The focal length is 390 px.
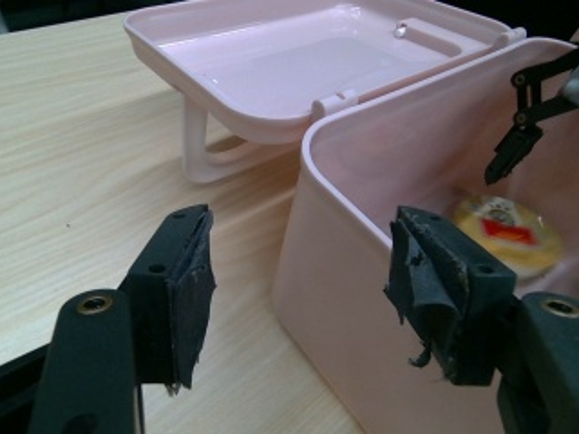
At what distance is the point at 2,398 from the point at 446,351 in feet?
0.262

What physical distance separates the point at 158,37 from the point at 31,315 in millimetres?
188

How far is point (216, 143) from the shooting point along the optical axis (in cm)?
32.8

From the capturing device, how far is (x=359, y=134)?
184mm

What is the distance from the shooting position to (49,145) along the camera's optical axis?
0.295 metres

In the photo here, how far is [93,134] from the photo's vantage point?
310mm

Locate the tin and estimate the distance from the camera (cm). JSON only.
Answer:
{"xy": [507, 234], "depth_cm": 27.7}

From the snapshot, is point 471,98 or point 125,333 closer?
point 125,333

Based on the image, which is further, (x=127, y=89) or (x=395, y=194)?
(x=127, y=89)

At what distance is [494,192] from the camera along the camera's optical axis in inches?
12.72

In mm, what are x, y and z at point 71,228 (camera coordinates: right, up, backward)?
(-145, -8, -253)

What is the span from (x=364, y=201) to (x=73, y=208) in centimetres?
19.5

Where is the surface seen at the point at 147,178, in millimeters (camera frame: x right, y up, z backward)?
(-107, 29, -291)

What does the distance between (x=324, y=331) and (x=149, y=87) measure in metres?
0.286

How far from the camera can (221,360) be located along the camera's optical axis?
0.217 m

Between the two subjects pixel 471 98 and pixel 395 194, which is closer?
pixel 471 98

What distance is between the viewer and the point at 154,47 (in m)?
0.212

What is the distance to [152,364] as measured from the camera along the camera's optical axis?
0.242ft
